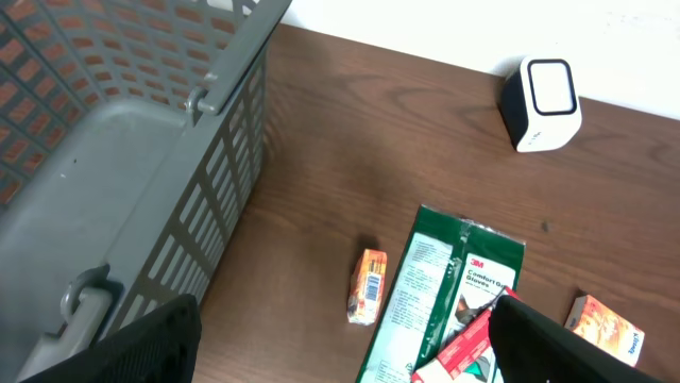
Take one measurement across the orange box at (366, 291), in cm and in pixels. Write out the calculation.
Actual span ≈ 7.8 cm
Endpoints: (362, 324), (372, 250)
Span in pixels = sqrt((372 - 362)^2 + (324 - 250)^2) = 75 px
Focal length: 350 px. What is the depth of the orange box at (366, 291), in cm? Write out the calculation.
Depth = focal length * actual span / span in pixels = 350 * 7.8 / 75 = 36.4 cm
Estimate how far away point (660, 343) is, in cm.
43.1
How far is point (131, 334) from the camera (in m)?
0.070
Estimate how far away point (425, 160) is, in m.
0.505
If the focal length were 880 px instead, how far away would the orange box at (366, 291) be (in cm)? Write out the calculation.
Depth = focal length * actual span / span in pixels = 880 * 7.8 / 75 = 91.5 cm
